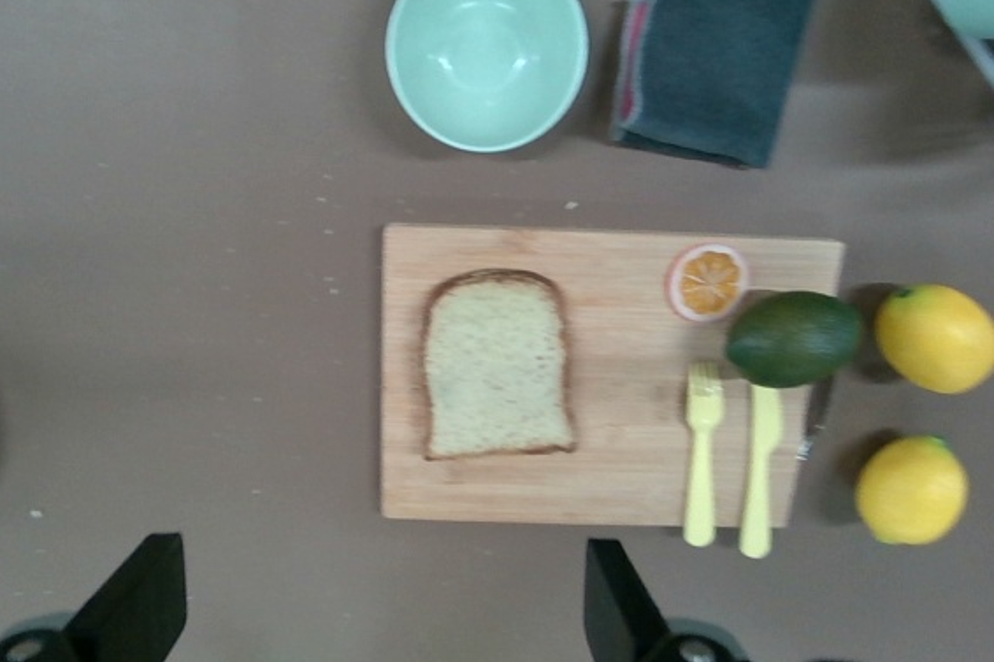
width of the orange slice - 6 cm
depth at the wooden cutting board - 51 cm
